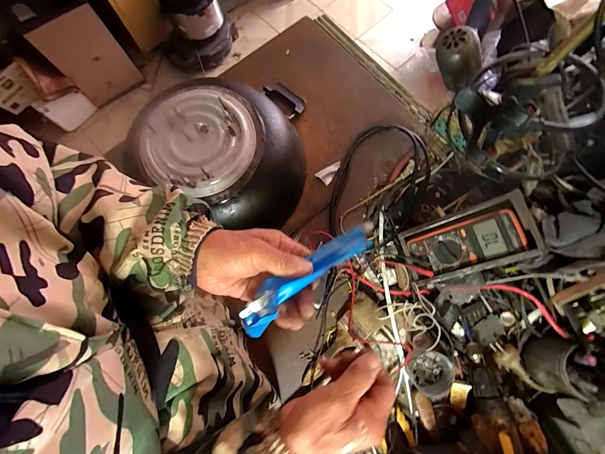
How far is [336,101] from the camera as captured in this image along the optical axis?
699 mm

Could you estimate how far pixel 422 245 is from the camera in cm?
56.4

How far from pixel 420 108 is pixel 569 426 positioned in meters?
0.65

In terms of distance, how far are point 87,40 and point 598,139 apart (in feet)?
6.07

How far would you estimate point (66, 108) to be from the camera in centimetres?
151.9

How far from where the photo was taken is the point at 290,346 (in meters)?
0.57

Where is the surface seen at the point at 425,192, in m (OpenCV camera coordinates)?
(0.264, -0.073, 0.638)

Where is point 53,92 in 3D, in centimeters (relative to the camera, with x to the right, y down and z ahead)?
(-120.9, -65.2, 144.9)

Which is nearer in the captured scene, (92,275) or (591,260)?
(92,275)

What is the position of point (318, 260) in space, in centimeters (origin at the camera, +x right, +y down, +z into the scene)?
(1.8, 3.6, 32.9)

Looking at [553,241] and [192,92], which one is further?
[192,92]

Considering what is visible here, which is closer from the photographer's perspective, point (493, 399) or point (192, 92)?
point (493, 399)

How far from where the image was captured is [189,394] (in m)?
0.35

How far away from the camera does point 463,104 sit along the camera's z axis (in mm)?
342

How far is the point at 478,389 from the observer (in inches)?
19.26

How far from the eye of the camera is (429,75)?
1.54 m

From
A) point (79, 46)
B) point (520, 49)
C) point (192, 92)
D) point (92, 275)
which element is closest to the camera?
point (92, 275)

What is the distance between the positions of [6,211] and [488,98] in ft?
1.53

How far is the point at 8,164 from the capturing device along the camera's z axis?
0.26 m

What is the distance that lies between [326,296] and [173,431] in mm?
327

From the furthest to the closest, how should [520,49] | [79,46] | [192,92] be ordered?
[79,46] → [192,92] → [520,49]

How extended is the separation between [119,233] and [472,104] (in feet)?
1.32

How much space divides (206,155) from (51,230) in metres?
0.30
